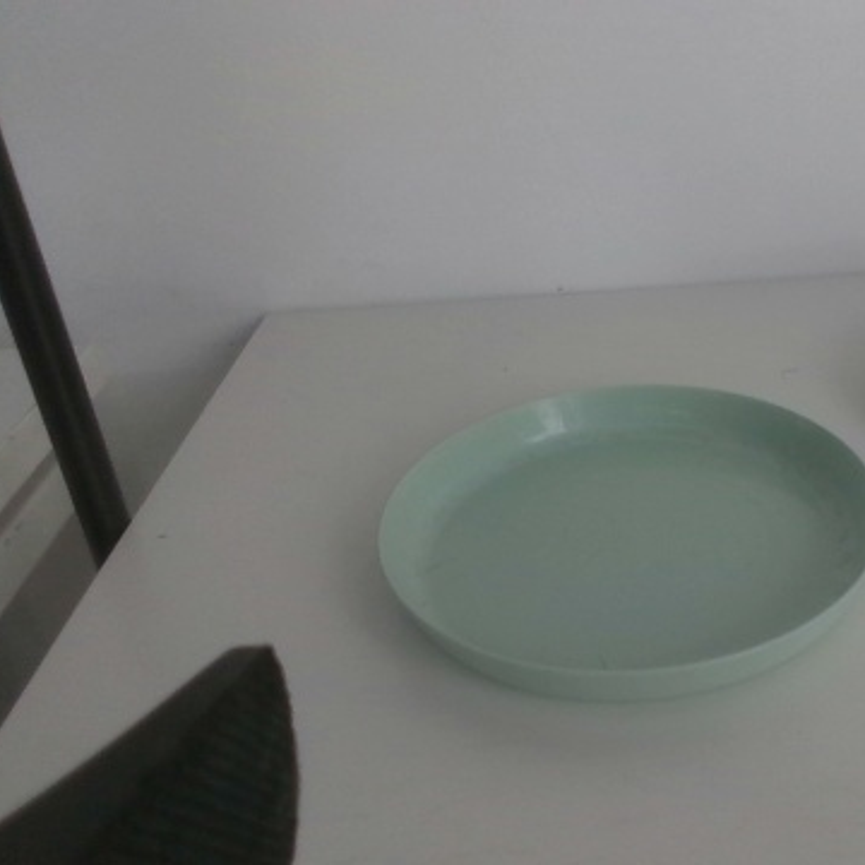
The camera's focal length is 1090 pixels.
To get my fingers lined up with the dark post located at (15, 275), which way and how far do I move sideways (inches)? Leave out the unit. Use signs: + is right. -9.1
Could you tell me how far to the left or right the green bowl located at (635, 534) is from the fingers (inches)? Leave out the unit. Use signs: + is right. +0.5
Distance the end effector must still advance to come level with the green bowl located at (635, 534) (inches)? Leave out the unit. 11.5
